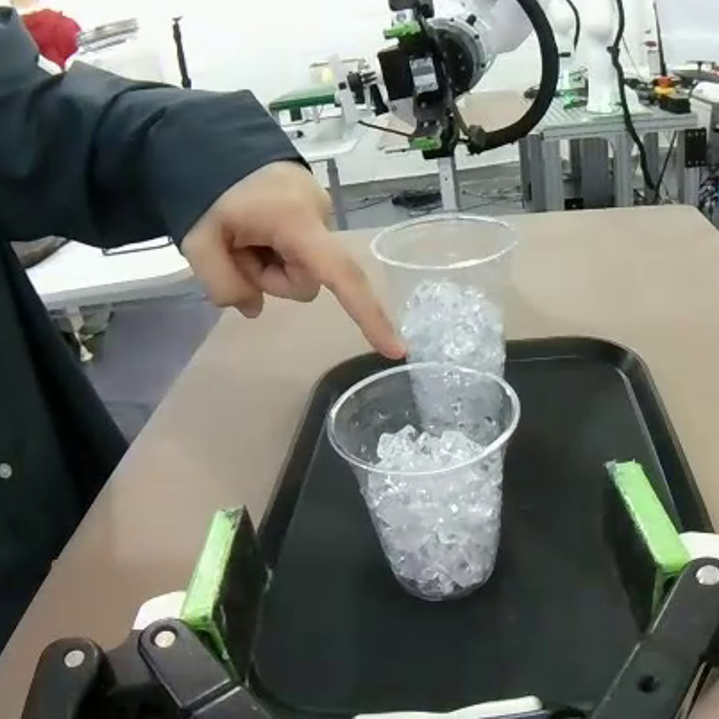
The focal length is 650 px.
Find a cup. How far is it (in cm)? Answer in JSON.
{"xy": [448, 478], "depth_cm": 27.9}
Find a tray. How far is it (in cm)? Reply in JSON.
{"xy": [347, 646], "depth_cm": 30.6}
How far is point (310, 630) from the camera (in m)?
0.319
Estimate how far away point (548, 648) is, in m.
0.288
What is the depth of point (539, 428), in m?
0.453
